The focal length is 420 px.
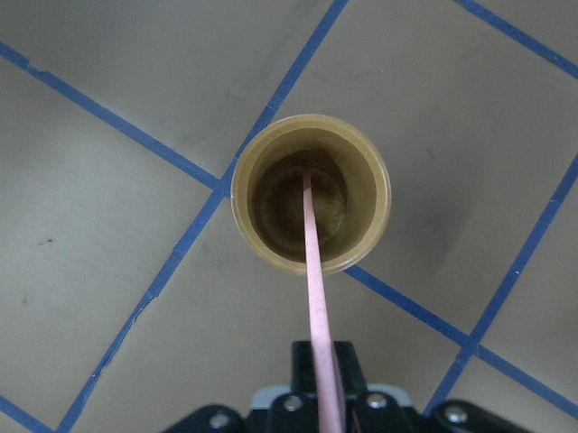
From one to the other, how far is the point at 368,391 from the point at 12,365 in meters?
0.332

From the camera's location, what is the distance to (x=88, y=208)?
33.7 cm

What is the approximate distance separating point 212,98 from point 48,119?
13.4 cm

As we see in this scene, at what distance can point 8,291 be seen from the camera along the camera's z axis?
33.4cm

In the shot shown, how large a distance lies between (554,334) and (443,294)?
0.314 feet

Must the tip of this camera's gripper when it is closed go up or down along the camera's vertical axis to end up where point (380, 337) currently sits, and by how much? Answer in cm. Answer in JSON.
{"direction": "down", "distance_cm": 3.9}

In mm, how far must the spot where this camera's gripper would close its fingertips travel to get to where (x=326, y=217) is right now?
175

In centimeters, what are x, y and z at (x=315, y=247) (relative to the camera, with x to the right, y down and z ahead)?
(1.3, 1.6, 21.6)

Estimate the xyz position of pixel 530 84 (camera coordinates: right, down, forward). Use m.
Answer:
(0.197, -0.109, 0.345)

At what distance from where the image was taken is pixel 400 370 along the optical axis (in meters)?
0.335

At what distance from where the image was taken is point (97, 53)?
0.342 meters

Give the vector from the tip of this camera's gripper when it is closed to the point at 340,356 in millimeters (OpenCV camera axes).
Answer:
(5, -9, -16)

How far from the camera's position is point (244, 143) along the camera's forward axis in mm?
341

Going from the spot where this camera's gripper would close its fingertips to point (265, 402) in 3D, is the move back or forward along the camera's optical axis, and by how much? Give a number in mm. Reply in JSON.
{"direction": "back", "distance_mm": 35}

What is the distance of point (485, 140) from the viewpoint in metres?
0.343

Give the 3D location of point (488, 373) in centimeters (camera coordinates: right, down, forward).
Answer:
(15.8, 12.6, 33.5)

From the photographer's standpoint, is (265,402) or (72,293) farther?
(72,293)

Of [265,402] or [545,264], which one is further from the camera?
[545,264]

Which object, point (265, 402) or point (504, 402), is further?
point (504, 402)

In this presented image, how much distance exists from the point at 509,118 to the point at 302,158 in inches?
7.26

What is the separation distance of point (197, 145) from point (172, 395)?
200 millimetres

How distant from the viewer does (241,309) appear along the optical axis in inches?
13.21

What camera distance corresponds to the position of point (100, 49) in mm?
342

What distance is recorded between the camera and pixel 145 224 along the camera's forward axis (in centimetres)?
33.7

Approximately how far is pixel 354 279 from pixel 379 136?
0.118 meters
